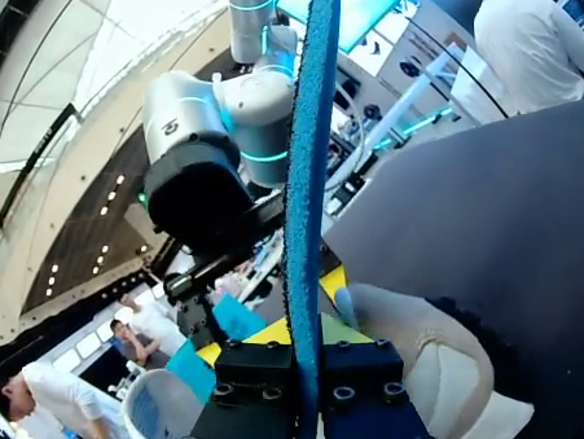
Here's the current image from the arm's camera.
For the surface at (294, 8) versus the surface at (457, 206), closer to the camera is the surface at (457, 206).
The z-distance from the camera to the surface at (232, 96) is 314 millimetres.
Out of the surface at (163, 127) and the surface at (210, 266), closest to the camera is the surface at (210, 266).
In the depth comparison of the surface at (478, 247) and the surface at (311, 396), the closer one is the surface at (311, 396).
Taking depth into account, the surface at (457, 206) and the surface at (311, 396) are 319 millimetres apart.
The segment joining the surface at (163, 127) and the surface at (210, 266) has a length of 153 millimetres.
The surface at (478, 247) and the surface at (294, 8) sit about 1384 millimetres from each other.
